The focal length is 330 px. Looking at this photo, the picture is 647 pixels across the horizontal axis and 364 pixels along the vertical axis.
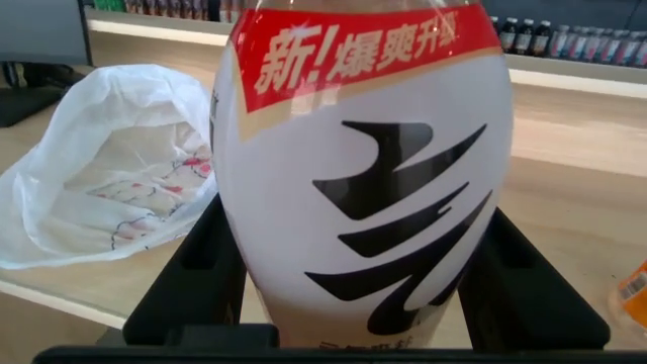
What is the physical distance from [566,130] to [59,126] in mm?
795

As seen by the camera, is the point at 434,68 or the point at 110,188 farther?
the point at 110,188

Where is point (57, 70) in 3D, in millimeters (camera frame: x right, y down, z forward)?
(-628, -263, 779)

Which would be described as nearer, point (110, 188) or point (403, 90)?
point (403, 90)

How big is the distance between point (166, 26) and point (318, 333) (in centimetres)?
68.5

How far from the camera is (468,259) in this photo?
0.265 feet

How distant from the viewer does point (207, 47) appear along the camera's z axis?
0.680 meters

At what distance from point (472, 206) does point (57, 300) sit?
1.264 ft

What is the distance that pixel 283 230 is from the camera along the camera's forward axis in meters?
0.068

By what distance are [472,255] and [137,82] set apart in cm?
56.8

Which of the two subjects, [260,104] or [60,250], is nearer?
[260,104]

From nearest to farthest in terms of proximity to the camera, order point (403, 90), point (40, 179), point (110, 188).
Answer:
point (403, 90), point (40, 179), point (110, 188)

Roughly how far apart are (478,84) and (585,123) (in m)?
0.660

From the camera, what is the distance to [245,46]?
6.3 cm

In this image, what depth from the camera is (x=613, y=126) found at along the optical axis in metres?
0.553

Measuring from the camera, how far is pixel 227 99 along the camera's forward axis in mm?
66

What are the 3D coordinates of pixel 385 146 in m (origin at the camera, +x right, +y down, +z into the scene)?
(0.011, -0.006, 0.060)

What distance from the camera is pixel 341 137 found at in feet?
0.193

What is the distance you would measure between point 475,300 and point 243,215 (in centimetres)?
6.4

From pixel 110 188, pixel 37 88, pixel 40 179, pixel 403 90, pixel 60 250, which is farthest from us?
pixel 37 88

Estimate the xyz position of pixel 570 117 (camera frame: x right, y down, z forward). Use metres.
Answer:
(0.427, -0.109, 0.564)

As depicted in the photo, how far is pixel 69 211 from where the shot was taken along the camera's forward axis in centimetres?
40.6

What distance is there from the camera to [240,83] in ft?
0.207
